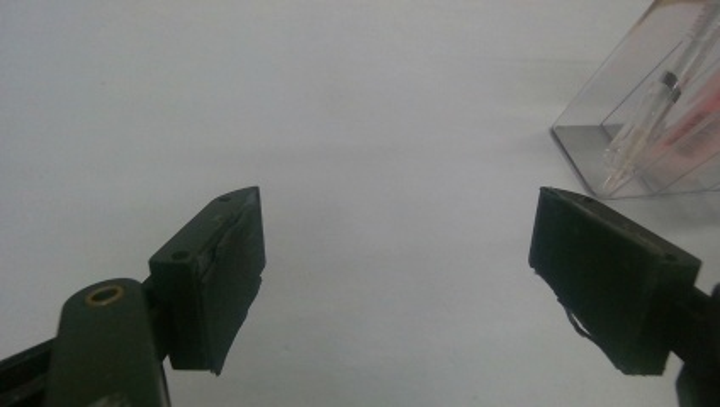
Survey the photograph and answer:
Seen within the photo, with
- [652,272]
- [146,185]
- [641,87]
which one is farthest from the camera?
[641,87]

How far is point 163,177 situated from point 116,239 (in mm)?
35

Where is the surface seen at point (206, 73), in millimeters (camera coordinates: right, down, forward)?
(-89, -75, 212)

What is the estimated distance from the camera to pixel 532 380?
0.481 feet

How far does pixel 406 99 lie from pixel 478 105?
0.158 feet

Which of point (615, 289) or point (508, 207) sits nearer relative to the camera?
point (615, 289)

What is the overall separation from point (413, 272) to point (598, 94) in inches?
5.75

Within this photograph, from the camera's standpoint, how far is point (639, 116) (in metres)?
0.188

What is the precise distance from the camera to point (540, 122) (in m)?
0.241

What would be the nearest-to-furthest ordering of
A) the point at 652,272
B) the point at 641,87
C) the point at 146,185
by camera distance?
the point at 652,272
the point at 146,185
the point at 641,87

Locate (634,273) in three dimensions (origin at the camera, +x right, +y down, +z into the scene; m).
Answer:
(0.052, 0.013, 0.070)

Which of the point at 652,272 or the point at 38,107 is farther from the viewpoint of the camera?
the point at 38,107

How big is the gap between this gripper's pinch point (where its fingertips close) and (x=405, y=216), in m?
0.070

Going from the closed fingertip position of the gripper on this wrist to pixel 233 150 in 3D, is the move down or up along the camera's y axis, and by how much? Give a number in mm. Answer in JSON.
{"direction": "up", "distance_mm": 29}

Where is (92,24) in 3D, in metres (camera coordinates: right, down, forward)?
(-0.160, -0.107, 0.218)

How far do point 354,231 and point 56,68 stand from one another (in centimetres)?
18.1

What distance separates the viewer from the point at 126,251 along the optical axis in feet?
0.482

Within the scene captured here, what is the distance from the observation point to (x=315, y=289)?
0.152m

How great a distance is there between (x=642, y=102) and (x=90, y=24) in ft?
1.023

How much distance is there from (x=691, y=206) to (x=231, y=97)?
281mm

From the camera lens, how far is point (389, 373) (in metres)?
0.139

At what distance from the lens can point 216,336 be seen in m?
0.069

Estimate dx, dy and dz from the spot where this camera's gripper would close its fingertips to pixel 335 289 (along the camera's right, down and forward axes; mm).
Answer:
(-20, 34, 42)

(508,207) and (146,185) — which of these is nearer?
(146,185)

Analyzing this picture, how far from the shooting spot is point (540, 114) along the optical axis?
246mm

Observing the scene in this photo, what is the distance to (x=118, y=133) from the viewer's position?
178mm

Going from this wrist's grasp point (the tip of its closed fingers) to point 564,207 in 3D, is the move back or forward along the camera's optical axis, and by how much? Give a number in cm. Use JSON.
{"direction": "back", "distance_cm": 2.3}
